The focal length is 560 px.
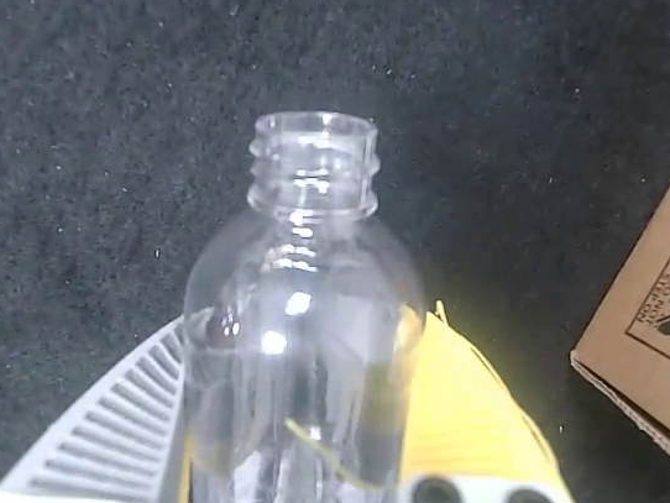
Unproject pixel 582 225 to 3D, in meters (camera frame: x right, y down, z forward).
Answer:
(0.068, -0.007, 0.161)

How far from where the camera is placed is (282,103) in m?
0.149

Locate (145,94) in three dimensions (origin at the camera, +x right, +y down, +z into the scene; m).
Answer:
(-0.050, -0.041, 0.145)

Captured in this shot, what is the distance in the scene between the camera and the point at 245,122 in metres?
0.149

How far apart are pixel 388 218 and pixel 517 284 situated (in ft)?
0.136

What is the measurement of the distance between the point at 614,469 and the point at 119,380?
151mm

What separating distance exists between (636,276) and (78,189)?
152mm

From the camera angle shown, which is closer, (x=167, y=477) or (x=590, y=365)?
(x=167, y=477)

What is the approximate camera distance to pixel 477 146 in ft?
0.509

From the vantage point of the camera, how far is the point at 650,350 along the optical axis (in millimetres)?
141

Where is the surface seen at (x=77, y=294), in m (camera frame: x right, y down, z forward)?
(-0.072, 0.012, 0.153)

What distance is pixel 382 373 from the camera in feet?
0.322

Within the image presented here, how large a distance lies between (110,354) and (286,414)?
0.276 feet

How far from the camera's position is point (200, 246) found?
15.4cm

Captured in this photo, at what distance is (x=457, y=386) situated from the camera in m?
0.105

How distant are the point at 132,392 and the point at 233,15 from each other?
9.8 centimetres

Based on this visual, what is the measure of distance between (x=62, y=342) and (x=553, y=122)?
0.487 ft

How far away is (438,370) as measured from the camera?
0.356ft

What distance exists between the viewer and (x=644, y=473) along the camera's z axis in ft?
0.583

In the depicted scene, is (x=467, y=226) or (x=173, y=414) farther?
(x=467, y=226)

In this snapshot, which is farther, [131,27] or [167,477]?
[131,27]
